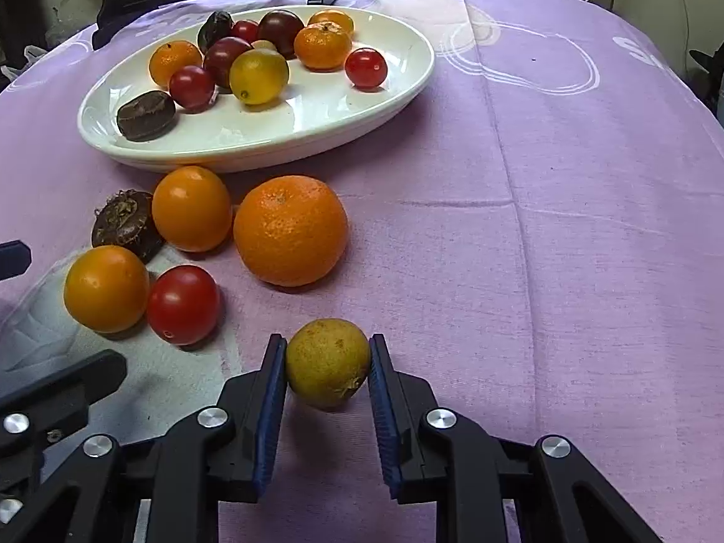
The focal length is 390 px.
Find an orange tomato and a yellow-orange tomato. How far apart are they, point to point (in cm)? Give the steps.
Orange tomato: at (190, 208), depth: about 15.6 cm
Yellow-orange tomato: at (106, 288), depth: about 13.2 cm
Offset in the image plane: about 4.3 cm
Depth offset = 15.6 - 13.2 = 2.4 cm
Total distance = sqrt(offset in the image plane^2 + depth offset^2) = sqrt(4.3^2 + 2.4^2) = 4.9 cm
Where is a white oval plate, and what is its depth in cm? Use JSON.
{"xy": [326, 131], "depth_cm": 16.7}
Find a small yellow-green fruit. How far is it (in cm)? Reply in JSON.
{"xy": [327, 362], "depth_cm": 10.6}
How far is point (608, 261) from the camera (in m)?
0.15
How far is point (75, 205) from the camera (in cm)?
20.8
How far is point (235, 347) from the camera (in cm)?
14.5
